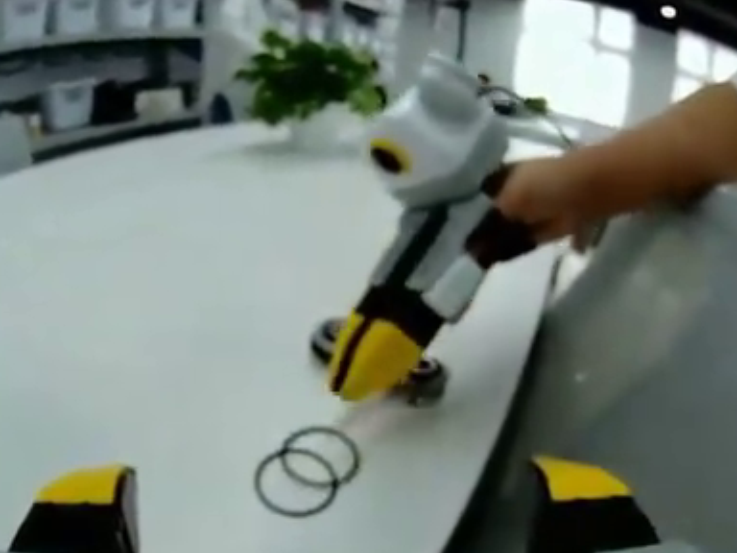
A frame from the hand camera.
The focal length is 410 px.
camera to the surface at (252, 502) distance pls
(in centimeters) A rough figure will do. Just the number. 18
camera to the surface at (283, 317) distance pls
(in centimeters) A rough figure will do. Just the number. 33
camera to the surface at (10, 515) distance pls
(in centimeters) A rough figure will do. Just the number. 13
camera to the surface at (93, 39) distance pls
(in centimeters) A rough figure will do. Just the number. 146
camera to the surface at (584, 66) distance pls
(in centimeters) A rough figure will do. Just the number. 378
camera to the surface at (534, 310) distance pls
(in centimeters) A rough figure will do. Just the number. 39
